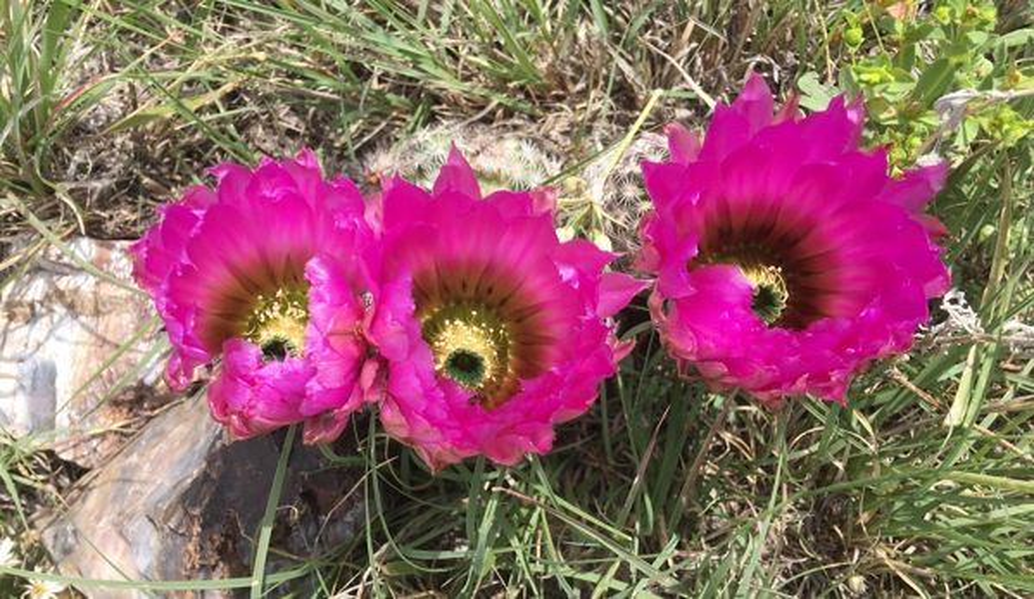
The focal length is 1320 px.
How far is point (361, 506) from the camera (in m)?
0.374
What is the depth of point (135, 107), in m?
0.420
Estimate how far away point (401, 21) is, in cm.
42.8
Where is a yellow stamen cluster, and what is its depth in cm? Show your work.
Position in the image: (758, 278)
Opposite edges: (734, 249), (784, 309)
Apparent span = sqrt((784 - 734)^2 + (309 - 249)^2) = 78 px
Real span ≈ 2.1 cm
Distance = focal length * real span / apparent span = 1320 * 2.1 / 78 = 35.5 cm
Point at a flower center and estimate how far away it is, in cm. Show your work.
Position in the image: (468, 347)
Opposite edges: (441, 309), (496, 389)
Apparent span = sqrt((496 - 441)^2 + (389 - 309)^2) = 97 px
Real span ≈ 2.5 cm
Distance = focal length * real span / apparent span = 1320 * 2.5 / 97 = 34.0 cm
